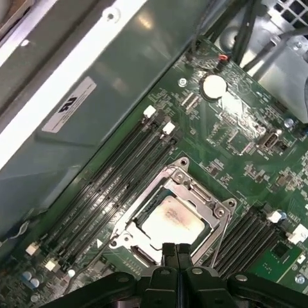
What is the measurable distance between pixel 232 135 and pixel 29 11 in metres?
0.22

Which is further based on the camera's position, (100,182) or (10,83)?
(100,182)

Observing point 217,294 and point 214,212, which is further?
point 214,212

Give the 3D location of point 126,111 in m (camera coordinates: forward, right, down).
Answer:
(0.215, -0.023, -0.036)

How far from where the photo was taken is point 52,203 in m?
0.22

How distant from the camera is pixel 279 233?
0.21 meters

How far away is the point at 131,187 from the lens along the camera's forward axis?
0.723 ft

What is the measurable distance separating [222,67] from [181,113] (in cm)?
5.4

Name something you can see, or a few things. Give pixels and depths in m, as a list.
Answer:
- motherboard [245, 147]: 0.223 m

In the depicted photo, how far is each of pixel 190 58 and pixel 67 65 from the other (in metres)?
0.17

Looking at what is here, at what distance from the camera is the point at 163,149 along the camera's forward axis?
218 mm

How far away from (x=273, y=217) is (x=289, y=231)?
0.03 metres

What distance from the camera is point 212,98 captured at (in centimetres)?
21.8

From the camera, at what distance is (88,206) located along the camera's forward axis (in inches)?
8.68

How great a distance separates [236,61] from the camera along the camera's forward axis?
0.764 feet

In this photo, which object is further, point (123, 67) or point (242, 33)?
point (242, 33)

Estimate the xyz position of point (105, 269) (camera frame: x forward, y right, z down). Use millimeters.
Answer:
(221, -42, 101)

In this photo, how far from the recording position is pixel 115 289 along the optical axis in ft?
0.33
